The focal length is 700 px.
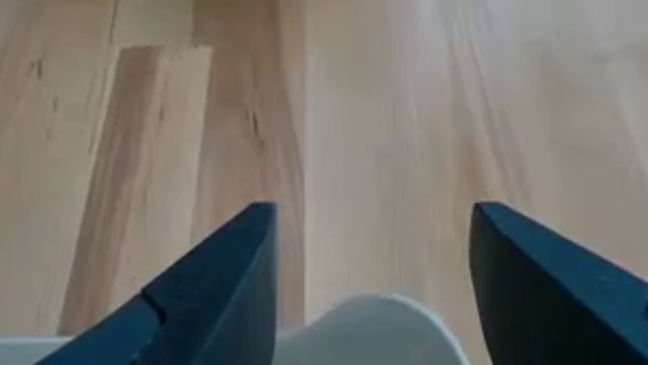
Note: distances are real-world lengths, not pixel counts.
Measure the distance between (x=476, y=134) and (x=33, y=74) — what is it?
20.4 centimetres

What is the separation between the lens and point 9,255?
271 millimetres

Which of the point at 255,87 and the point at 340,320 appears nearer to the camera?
the point at 340,320

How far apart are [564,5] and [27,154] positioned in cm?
25.6

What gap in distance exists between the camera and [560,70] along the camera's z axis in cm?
31.0

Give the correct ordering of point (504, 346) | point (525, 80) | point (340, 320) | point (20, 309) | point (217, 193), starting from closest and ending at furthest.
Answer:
point (504, 346)
point (340, 320)
point (20, 309)
point (217, 193)
point (525, 80)

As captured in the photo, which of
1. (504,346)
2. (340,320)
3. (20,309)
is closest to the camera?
(504,346)

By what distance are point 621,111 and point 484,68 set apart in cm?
6.0

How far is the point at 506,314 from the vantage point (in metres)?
0.09

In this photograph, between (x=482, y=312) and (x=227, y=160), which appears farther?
(x=227, y=160)

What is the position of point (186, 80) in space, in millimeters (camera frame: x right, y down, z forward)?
(-63, -47, 316)

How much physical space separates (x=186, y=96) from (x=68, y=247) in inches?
3.28

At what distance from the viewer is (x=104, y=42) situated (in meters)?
0.33

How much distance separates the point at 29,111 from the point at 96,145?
0.04 meters

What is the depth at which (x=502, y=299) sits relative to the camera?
0.09 m

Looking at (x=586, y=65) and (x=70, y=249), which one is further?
(x=586, y=65)

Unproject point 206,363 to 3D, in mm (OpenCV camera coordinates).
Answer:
(-11, 16, 65)

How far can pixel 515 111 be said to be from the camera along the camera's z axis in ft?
0.98

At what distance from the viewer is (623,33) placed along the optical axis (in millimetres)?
320

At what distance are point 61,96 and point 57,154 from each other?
33 mm

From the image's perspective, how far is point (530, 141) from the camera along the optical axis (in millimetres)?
290

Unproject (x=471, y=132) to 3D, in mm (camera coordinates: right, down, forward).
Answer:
(62, -21, 293)

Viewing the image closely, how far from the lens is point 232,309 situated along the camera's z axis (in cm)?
7.4
